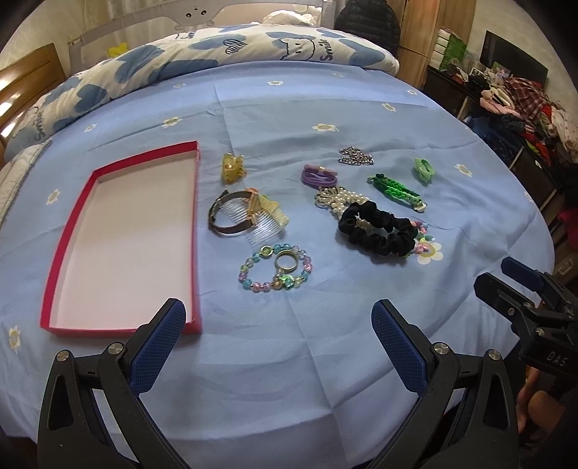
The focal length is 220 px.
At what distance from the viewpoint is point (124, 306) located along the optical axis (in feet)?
0.60

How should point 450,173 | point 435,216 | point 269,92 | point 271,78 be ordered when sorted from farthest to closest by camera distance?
point 271,78 → point 269,92 → point 450,173 → point 435,216

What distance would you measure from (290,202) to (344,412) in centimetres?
23.6

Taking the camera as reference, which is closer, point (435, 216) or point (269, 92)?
point (435, 216)

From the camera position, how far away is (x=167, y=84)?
0.58 meters

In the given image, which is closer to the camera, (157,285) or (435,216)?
(157,285)

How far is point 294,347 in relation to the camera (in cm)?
16.9

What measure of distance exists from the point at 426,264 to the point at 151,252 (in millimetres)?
313

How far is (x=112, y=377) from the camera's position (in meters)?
0.05

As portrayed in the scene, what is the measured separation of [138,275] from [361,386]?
0.792ft

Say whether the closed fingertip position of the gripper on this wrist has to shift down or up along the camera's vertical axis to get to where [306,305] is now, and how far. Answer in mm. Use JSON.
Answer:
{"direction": "down", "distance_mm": 27}

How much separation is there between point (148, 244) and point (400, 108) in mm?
730

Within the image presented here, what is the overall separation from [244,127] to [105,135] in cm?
38.3

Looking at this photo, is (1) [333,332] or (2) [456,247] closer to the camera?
(1) [333,332]

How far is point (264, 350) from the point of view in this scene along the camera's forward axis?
0.17m

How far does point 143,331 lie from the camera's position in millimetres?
75

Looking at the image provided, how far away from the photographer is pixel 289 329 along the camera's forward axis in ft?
0.59

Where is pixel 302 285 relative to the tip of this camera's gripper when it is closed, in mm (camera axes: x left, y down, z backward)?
(-23, 11, -77)

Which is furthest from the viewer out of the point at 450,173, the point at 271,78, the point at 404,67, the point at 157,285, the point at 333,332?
the point at 404,67

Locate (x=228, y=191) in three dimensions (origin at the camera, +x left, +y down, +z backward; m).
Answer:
(0.064, -0.058, -0.272)

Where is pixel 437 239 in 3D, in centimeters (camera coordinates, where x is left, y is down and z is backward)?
(-20.4, 0.2, -23.5)

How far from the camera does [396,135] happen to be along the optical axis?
0.41m

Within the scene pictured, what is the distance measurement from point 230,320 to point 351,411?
13.2 cm

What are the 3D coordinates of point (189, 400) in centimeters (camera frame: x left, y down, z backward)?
(7.3, 13.3, -13.6)

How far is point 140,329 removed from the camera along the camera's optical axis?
0.08 metres

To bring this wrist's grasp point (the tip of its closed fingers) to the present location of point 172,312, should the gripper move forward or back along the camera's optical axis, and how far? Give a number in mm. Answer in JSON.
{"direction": "back", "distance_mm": 37}

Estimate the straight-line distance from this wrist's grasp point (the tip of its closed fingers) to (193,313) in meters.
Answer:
0.08
